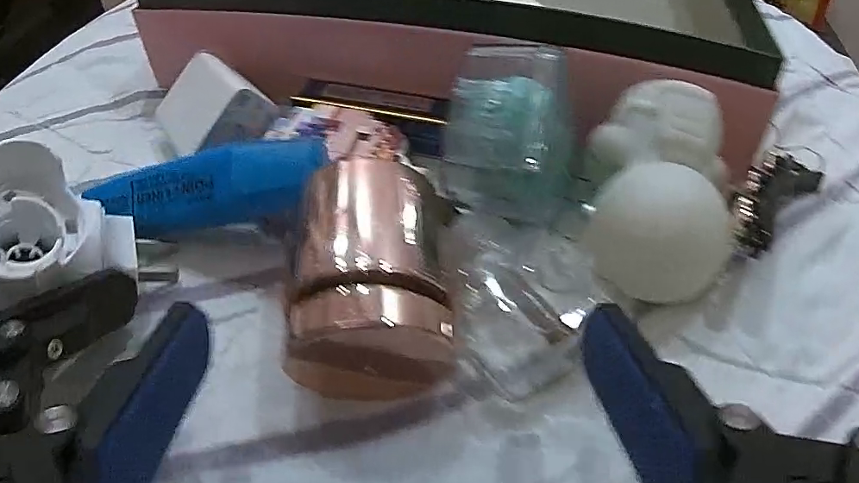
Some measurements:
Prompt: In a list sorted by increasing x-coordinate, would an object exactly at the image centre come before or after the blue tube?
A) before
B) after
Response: B

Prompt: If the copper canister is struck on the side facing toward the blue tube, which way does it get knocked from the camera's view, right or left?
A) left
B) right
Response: B

